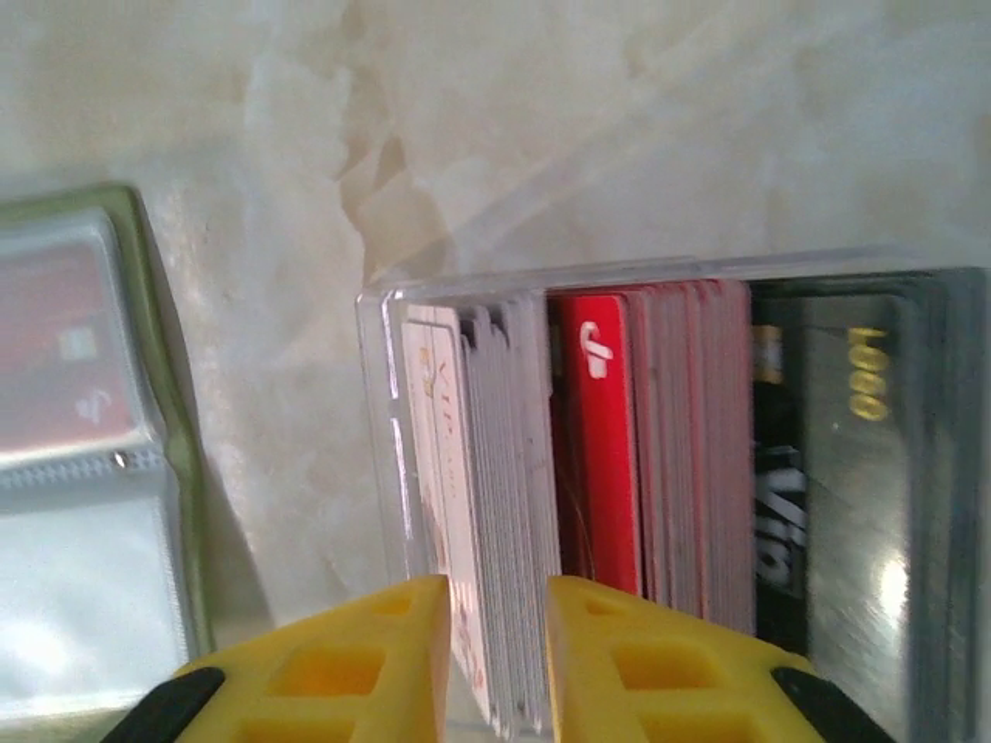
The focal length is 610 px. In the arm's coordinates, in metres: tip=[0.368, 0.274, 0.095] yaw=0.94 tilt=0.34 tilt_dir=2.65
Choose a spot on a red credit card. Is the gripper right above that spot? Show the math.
Red credit card: pixel (64, 362)
Spot straight below the gripper: (505, 538)
Error right in the image ≈ -0.125 m
Error up in the image ≈ 0.031 m
Image right, in the arm's axes = (cos(yaw), sin(yaw)) = (cos(0.94), sin(0.94)) = (0.590, 0.808)
Image up, in the arm's axes = (-sin(yaw), cos(yaw)) = (-0.808, 0.590)
Move = error right * image right + error up * image up = -0.125 * (0.590, 0.808) + 0.031 * (-0.808, 0.590) = (-0.099, -0.083) m
Goal = tip + move = (0.368, 0.274) + (-0.099, -0.083) = (0.269, 0.191) m
Length of the move = sqrt((-0.099)^2 + (-0.083)^2) = 0.129 m
Lined up (within 0.02 m)? 0.129 >= 0.02, so no
